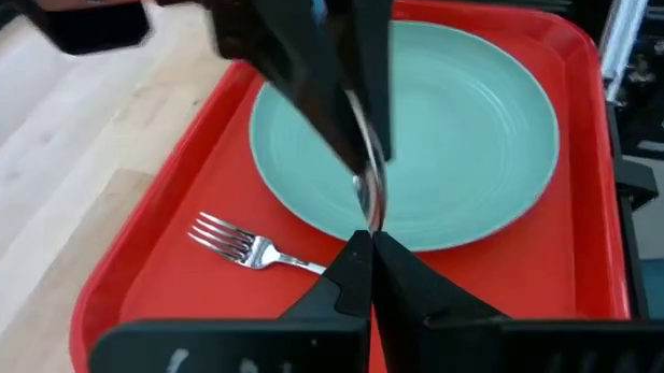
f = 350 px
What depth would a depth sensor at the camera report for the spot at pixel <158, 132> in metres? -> 0.354 metres
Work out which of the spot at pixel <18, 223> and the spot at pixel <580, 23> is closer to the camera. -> the spot at pixel <18, 223>
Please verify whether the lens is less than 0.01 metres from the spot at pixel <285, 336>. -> no
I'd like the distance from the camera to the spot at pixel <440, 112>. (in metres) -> 0.326 metres
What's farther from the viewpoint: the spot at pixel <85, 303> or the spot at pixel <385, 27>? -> the spot at pixel <85, 303>
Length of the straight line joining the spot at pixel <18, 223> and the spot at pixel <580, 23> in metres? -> 0.580 metres
